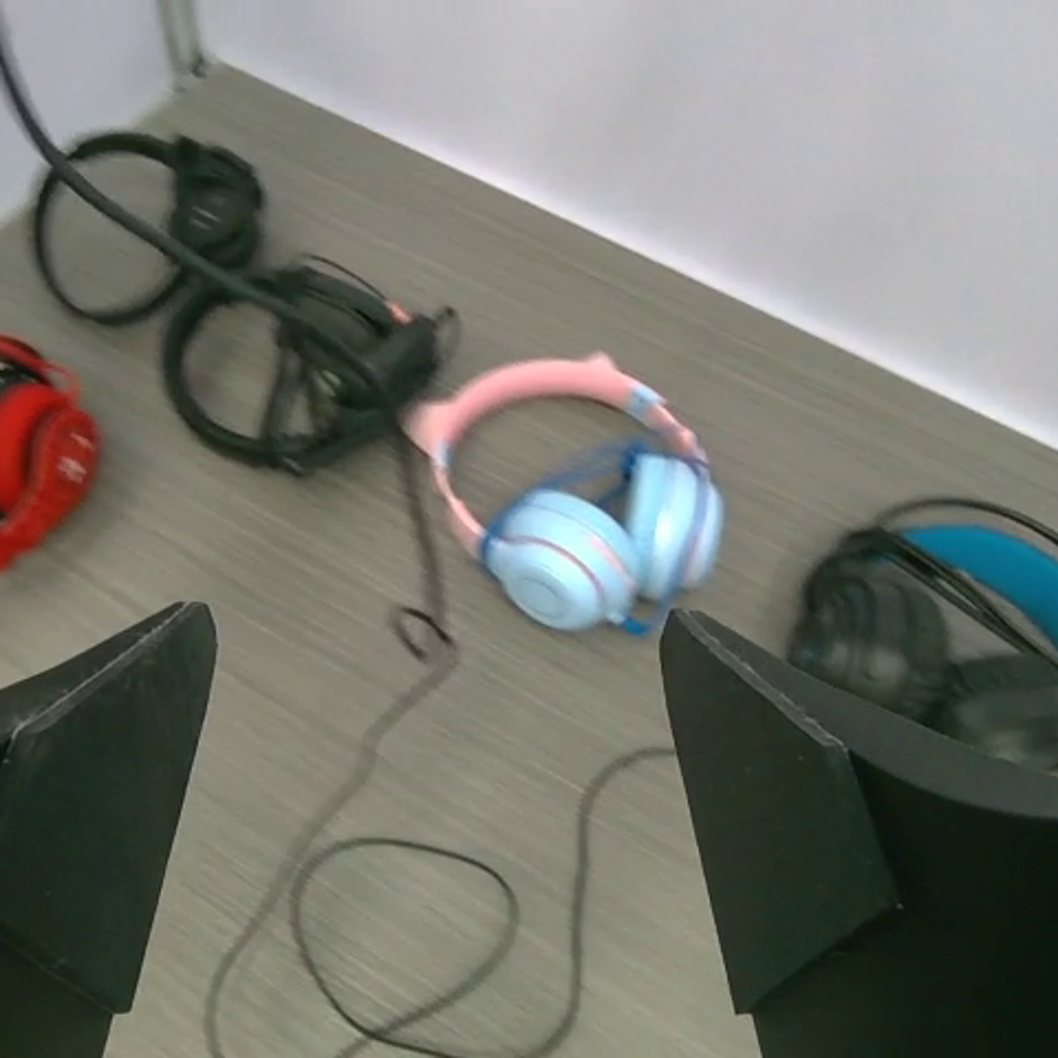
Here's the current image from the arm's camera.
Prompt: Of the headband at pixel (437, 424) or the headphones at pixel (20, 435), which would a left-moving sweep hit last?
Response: the headphones

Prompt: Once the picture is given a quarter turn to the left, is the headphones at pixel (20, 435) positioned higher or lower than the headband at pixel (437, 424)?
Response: lower

